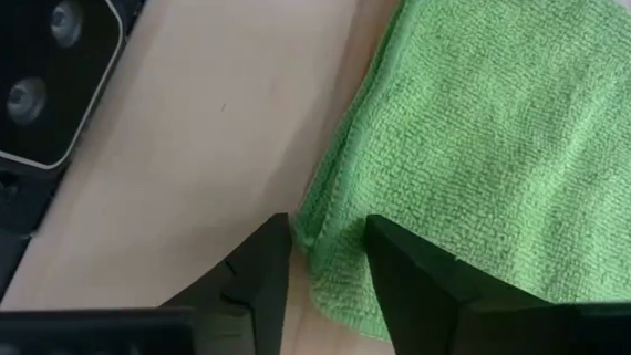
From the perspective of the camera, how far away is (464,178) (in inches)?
4.89

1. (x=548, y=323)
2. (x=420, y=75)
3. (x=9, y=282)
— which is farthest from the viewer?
(x=420, y=75)

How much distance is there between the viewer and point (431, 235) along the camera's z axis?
0.389 ft

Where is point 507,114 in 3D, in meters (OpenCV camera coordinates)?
(0.069, -0.023, 0.131)

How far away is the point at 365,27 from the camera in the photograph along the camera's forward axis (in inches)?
4.74

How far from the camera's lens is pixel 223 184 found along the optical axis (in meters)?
0.10

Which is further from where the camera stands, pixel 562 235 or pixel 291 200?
pixel 562 235

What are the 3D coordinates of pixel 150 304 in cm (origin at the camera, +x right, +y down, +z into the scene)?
(-4.5, 3.4, 9.6)

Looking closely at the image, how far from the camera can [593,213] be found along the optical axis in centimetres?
13.6

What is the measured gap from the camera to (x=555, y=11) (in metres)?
0.14

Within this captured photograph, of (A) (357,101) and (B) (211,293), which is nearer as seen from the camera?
(B) (211,293)

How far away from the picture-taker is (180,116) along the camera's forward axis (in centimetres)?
10.3

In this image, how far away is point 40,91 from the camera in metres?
0.07

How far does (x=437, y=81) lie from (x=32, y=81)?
114 mm

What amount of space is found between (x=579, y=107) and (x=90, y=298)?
6.96 inches

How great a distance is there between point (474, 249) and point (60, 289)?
0.404 ft

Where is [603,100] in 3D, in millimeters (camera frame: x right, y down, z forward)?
(113, -30, 143)

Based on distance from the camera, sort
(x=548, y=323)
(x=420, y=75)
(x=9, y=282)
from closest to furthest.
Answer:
(x=548, y=323) < (x=9, y=282) < (x=420, y=75)

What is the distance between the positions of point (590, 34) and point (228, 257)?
0.16 metres

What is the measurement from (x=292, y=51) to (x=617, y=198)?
13.3 centimetres

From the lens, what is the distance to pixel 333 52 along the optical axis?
117 mm

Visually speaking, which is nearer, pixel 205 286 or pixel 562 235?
pixel 205 286
